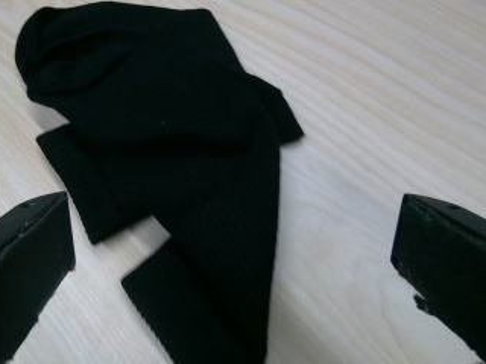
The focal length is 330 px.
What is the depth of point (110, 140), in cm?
17.9
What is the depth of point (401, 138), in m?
0.175
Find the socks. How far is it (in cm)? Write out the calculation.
Position in the image: (170, 129)
Edge pixels: (82, 223), (291, 112)
Size in the image = sqrt((291 - 82)^2 + (223 - 112)^2) = 237 px
Physical size ≈ 12.7 cm
Distance from the camera = focal length * physical size / size in the image = 330 * 12.7 / 237 = 17.7 cm
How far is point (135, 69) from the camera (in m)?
0.203
